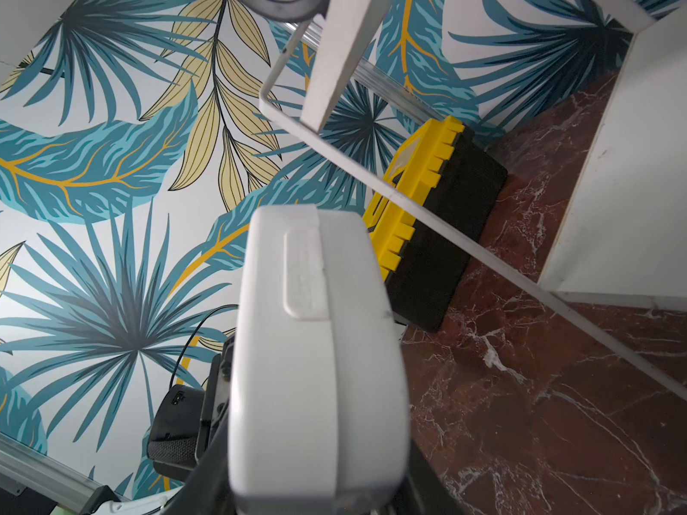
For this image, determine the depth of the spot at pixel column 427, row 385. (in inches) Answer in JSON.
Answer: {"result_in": 19.3}
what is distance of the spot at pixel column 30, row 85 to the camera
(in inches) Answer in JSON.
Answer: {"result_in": 19.7}
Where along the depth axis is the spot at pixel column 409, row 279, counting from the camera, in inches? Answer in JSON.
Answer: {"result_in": 20.1}
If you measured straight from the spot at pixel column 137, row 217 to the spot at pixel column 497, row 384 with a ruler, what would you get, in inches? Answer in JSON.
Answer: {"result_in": 26.5}
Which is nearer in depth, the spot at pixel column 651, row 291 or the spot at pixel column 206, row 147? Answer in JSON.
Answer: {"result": "spot at pixel column 651, row 291"}
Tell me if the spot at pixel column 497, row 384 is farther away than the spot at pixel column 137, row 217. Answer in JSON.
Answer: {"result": false}
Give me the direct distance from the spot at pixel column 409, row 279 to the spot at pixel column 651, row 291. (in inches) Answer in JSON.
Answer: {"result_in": 14.4}
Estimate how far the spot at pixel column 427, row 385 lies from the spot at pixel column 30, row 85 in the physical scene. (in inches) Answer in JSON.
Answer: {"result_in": 36.0}
